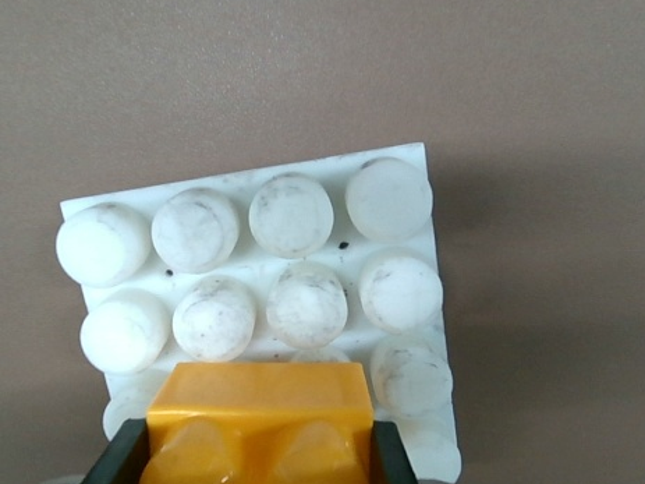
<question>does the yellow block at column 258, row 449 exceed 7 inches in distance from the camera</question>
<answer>no</answer>
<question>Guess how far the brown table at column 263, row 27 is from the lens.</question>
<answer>From the viewpoint of this photo, the brown table at column 263, row 27 is 0.183 meters away.</answer>
